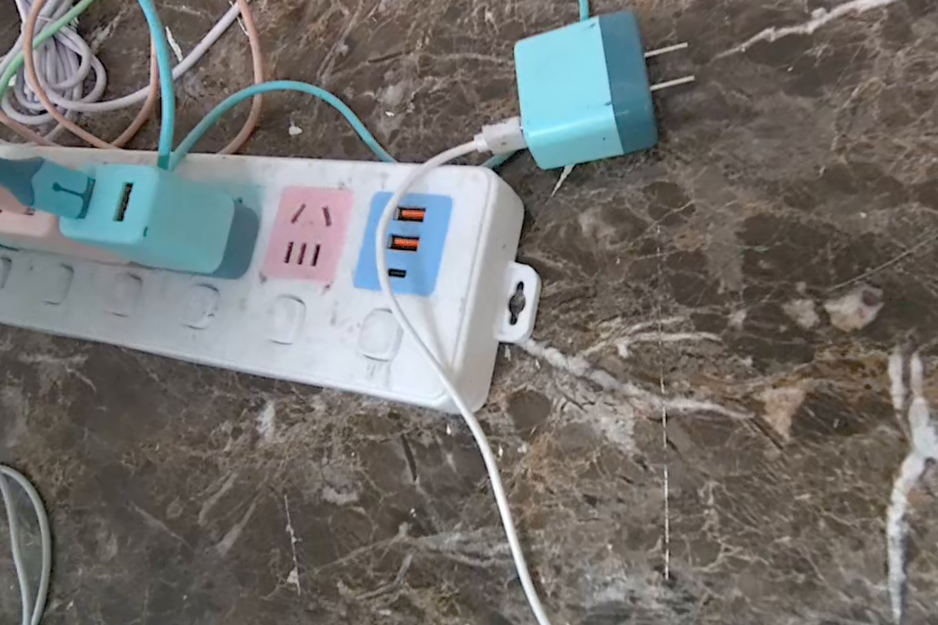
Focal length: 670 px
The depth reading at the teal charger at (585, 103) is 0.225 meters.
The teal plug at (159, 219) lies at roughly 0.218 meters from the camera.
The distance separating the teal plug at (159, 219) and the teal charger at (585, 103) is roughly 0.143 meters.
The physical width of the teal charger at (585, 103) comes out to 0.044 meters.
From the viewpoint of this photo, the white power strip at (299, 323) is 0.240 meters away.
